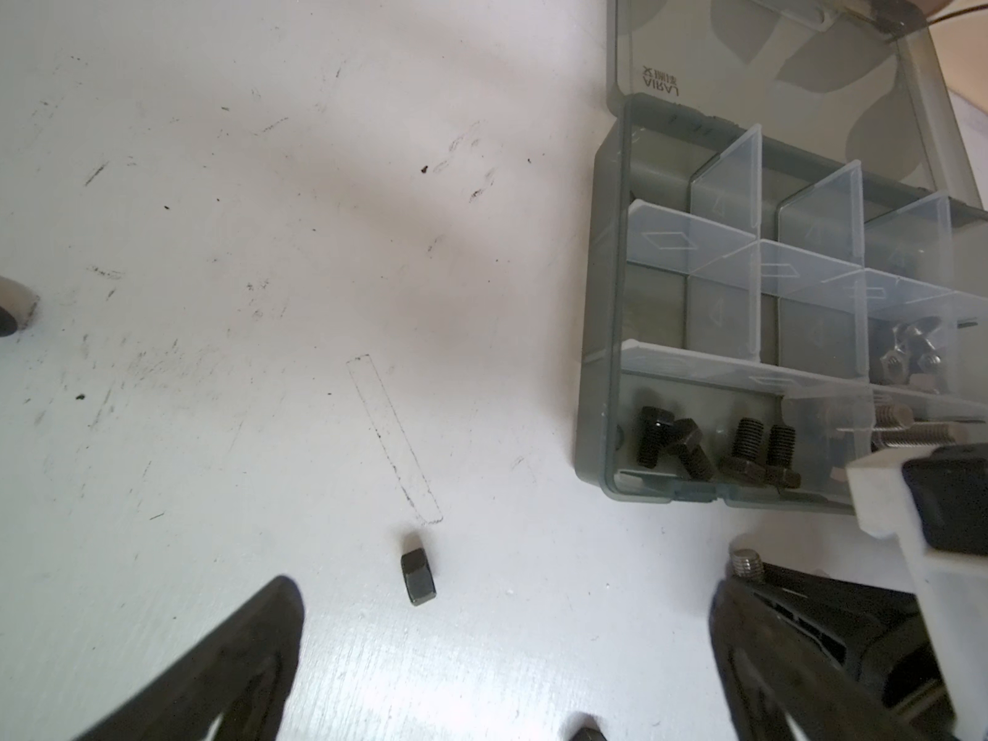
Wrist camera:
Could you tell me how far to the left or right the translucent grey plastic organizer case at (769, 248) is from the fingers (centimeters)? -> Right 14 cm
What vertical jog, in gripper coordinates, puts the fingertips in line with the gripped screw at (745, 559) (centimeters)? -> Down 12 cm
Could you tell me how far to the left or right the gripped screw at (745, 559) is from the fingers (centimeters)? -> Right 15 cm
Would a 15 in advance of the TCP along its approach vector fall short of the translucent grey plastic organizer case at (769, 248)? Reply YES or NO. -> NO
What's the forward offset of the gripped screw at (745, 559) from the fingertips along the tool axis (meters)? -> 0.11 m
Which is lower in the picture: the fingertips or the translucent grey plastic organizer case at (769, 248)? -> The fingertips
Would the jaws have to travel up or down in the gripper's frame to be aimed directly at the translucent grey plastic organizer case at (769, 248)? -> Up
